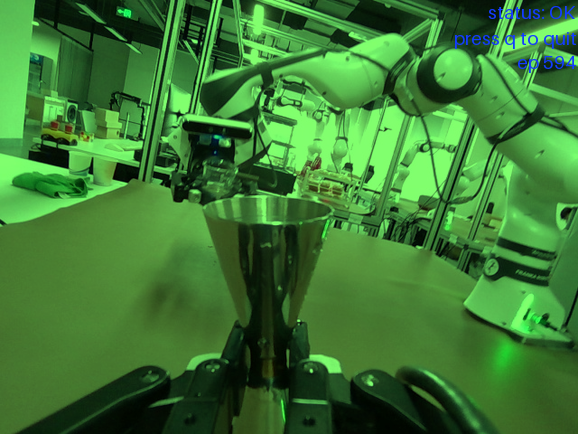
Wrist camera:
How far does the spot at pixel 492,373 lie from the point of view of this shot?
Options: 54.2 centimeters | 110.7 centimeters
54.2 centimeters
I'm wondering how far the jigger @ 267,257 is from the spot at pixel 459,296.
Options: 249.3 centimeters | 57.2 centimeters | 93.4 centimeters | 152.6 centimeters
93.4 centimeters
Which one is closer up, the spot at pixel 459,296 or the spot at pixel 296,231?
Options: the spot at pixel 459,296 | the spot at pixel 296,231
the spot at pixel 296,231
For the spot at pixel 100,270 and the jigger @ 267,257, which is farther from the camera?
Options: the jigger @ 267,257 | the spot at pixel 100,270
the spot at pixel 100,270
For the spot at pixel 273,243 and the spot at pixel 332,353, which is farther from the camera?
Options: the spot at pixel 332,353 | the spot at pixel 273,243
the spot at pixel 332,353
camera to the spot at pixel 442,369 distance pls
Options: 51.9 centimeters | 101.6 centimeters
51.9 centimeters
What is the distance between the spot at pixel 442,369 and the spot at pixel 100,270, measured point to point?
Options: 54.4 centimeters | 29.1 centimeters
54.4 centimeters
